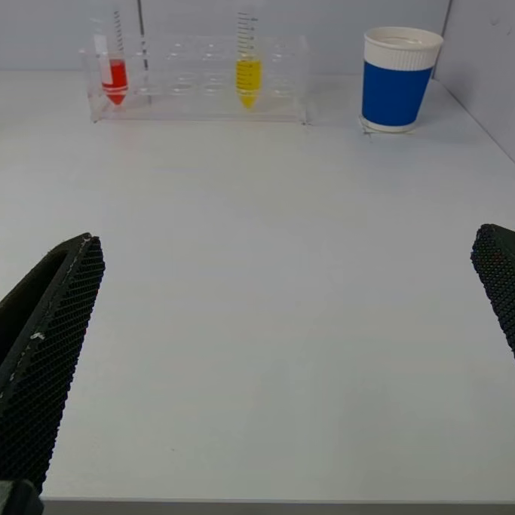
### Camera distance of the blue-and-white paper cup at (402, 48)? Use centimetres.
46.3cm.

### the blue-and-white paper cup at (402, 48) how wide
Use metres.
0.064m.

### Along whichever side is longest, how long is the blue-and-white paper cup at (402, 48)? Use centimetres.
11.0cm.

